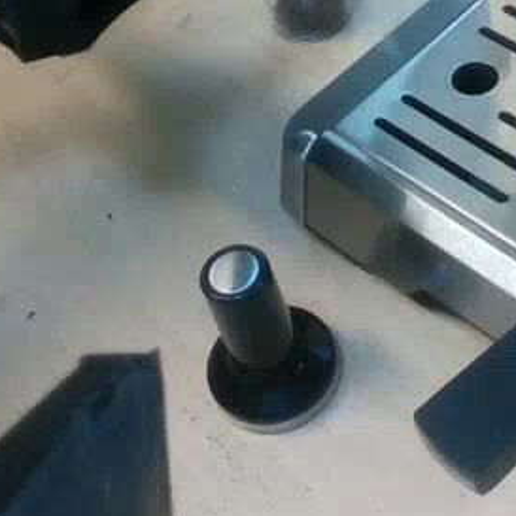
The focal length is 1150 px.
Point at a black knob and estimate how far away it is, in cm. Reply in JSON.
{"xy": [275, 356], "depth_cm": 42.1}
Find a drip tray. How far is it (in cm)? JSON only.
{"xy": [509, 120], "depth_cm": 44.2}
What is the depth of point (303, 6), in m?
0.550
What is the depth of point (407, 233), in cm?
42.6
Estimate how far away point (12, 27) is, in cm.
38.2
